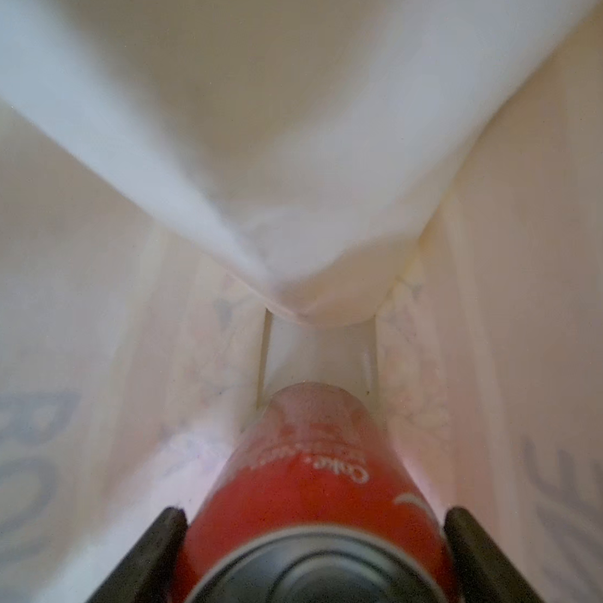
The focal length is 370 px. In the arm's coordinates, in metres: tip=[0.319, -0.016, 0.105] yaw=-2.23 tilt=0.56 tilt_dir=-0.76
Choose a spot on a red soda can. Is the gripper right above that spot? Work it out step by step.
Red soda can: at (304, 471)
Going straight down, the gripper lands at: (313, 533)
Offset right in the picture ≈ -0.004 m
Offset up in the picture ≈ 0.021 m
Picture right, in the arm's axes = (cos(yaw), sin(yaw)) = (cos(-2.23), sin(-2.23)) = (-0.612, -0.790)
Picture up, in the arm's axes = (-sin(yaw), cos(yaw)) = (0.790, -0.612)
Move = offset right · picture right + offset up · picture up = -0.004 · (-0.612, -0.790) + 0.021 · (0.790, -0.612) = (0.019, -0.010) m
New position = tip + move = (0.319, -0.016) + (0.019, -0.010) = (0.338, -0.026) m
Length of the move = √(0.019² + (-0.010)²) = 0.021 m
Lined up (within 0.02 m)? 0.021 ≥ 0.02, so no
